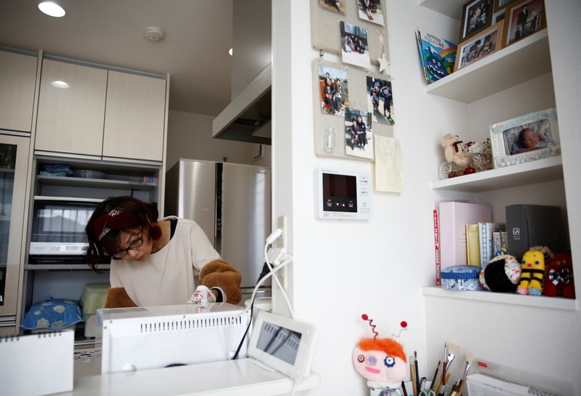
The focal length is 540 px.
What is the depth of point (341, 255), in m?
1.640
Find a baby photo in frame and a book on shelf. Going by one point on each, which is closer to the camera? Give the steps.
Baby photo in frame: pixel (525, 138), depth ~ 161.0 cm
Book on shelf: pixel (437, 247), depth ~ 185.7 cm
Compare the depths: 161.0 < 185.7
Closer: baby photo in frame
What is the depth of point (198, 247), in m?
2.340
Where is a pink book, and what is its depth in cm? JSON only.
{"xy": [458, 229], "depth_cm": 180.8}
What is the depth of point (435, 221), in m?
1.867
